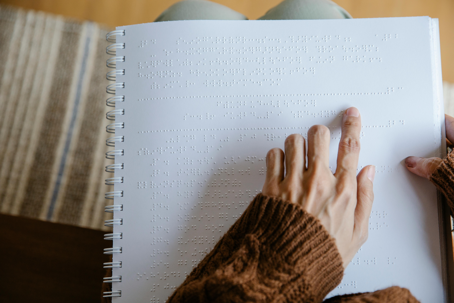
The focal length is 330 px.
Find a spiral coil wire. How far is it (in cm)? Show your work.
Position in the image: (113, 153)
Opposite edges: (111, 295), (117, 30)
Size in the image = √((117 − 111)² + (295 − 30)²) = 265 px
Physical size ≈ 25.0 cm
Distance = focal length × physical size ÷ size in the image = 330 × 25.0 ÷ 265 = 31.1 cm
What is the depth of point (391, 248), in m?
0.298
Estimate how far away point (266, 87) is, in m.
0.308
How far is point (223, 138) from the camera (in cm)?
30.6
